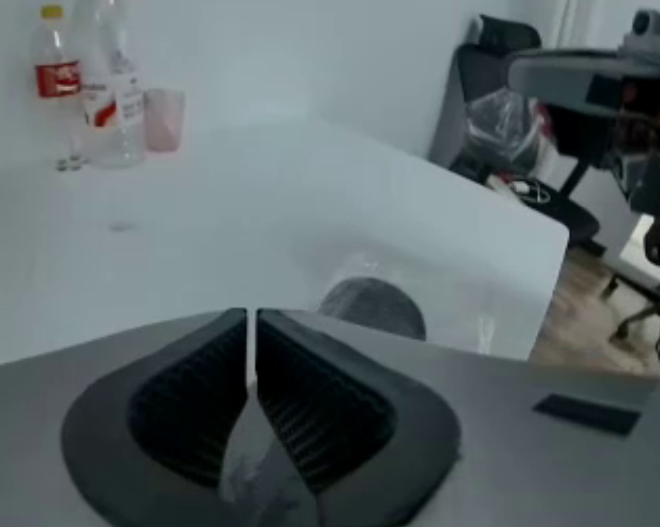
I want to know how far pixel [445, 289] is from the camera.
approx. 35.5 cm

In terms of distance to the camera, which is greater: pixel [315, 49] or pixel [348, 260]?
pixel [315, 49]

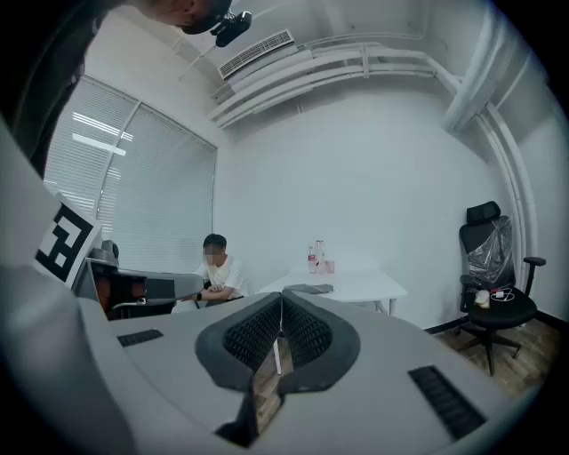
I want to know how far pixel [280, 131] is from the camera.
approx. 150.6 cm

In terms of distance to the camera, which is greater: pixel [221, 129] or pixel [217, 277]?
pixel [221, 129]

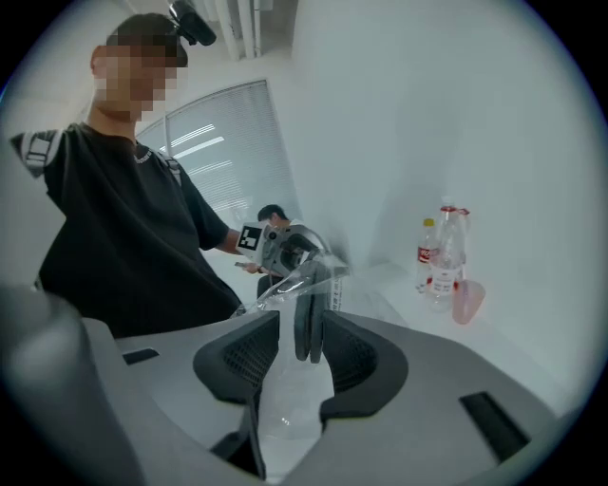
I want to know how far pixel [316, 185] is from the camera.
approx. 99.6 cm

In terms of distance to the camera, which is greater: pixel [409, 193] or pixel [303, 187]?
pixel [303, 187]

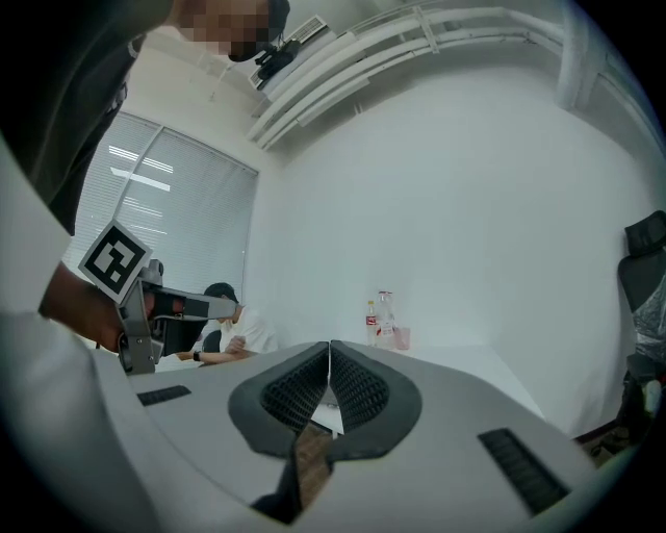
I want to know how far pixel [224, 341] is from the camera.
approx. 87.6 cm

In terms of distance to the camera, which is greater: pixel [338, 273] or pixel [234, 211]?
pixel [234, 211]

